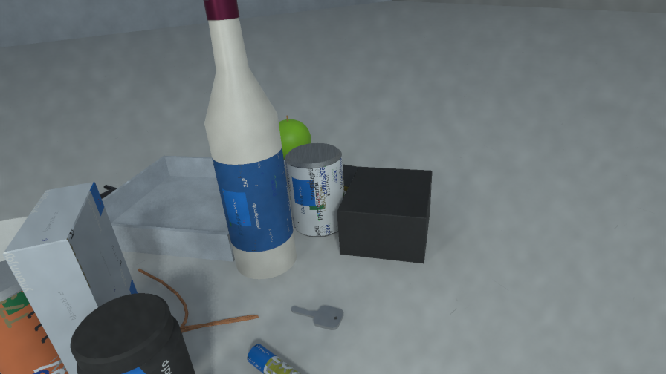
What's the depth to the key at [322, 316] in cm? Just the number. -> 42
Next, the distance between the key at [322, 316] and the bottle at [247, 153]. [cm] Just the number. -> 18
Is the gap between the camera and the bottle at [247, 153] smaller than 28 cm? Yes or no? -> No
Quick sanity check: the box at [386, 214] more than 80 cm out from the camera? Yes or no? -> No
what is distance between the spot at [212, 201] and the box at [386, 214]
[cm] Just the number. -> 31
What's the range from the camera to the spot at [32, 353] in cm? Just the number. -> 31
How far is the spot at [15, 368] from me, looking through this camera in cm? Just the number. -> 31
